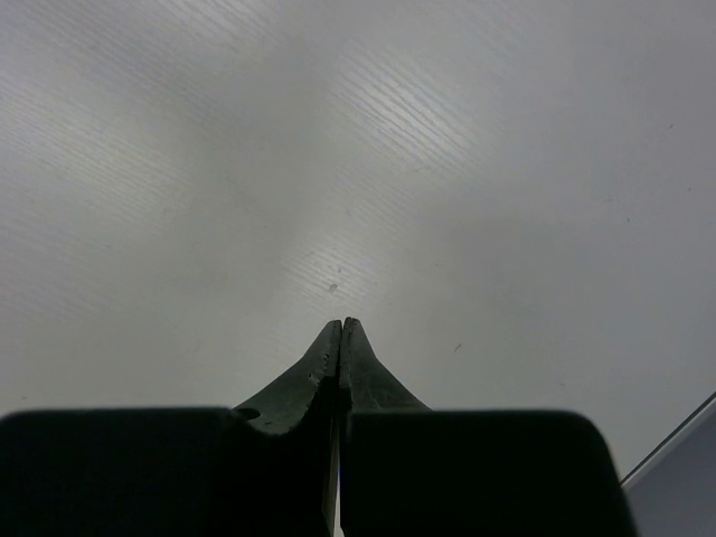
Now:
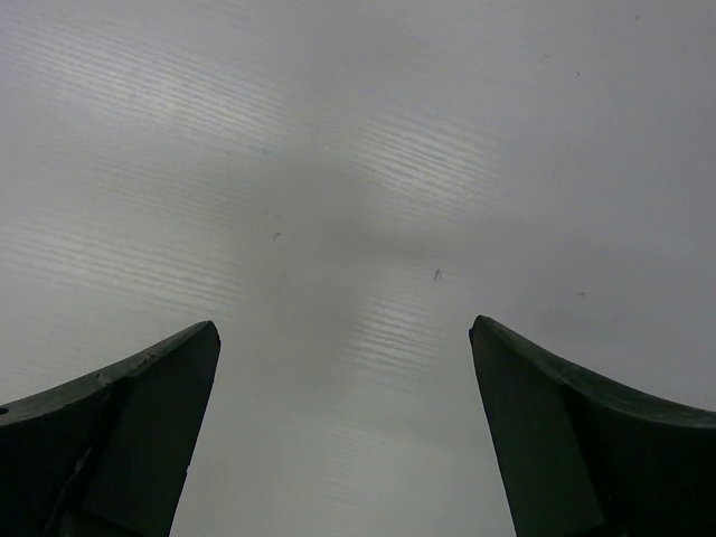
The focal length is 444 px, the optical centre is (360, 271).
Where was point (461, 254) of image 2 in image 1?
[484, 336]
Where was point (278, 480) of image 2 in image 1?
hidden
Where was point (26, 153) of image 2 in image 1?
[104, 150]
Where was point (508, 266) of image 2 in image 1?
[516, 353]
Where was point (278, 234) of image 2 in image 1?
[335, 286]
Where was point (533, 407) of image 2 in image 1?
on the gripper
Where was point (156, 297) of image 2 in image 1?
[204, 312]
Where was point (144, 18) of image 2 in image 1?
[268, 55]
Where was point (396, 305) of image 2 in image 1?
[417, 364]
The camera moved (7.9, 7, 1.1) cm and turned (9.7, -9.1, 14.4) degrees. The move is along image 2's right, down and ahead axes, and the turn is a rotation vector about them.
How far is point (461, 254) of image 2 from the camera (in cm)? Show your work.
In image 1: (484, 336)
Lens distortion: small
With the camera's turn undone = (484, 336) rotated by (-9.7, 9.1, -14.4) degrees = (594, 375)
Parallax in x = 594 - 461 = 133 px
Pixels from centre = 594 - 360 = 234 px
Depth = (focal length * move right - pixels from centre * move ahead) / parallax = (444 * 7.9 - 234 * 1.1) / 133 = (3507.6 - 257.4) / 133 = 3250.2 / 133 = 24.4 cm
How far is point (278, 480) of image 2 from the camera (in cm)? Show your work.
In image 1: hidden, so can't triangulate
Estimated depth ≈ 27.2 cm
